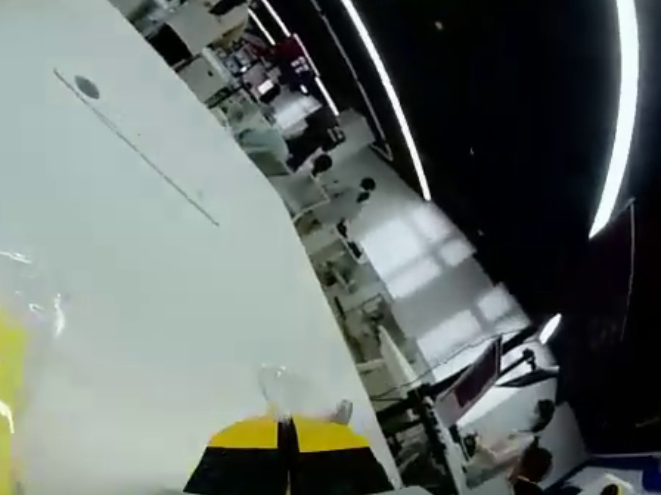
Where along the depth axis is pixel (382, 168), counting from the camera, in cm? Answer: 633.3
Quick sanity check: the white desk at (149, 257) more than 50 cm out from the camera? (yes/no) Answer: No
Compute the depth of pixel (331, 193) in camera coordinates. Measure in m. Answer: 3.555
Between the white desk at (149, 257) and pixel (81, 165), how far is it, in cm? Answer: 9.9
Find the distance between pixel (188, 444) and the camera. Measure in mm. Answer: 145
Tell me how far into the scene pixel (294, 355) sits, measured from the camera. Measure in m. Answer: 0.383
